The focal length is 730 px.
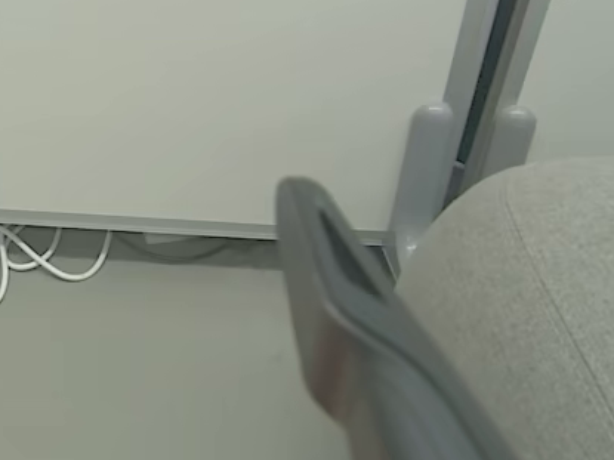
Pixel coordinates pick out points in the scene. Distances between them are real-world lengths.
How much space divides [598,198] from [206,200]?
0.454 meters

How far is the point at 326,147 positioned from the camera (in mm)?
779

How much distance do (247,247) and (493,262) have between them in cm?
52.8

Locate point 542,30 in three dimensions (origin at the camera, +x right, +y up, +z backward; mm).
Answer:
(216, 189, -726)

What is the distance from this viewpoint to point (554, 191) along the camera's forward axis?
1.483 feet

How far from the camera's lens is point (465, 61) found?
2.421ft

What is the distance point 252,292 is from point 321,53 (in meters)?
0.293

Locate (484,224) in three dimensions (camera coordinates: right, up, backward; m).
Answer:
(0.100, 0.005, -0.456)

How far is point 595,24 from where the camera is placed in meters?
0.727

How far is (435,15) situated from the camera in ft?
2.314

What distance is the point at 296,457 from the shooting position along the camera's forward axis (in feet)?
2.267

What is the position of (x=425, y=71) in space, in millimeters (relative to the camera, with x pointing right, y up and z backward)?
(113, 156, -738)

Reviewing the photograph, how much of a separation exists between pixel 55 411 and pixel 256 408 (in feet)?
0.635

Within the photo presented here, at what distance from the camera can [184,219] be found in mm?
816

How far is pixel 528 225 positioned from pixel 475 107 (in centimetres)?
37.8

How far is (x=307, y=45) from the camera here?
0.708 m

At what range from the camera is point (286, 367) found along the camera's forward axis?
77.7 cm

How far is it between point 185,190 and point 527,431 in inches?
20.33
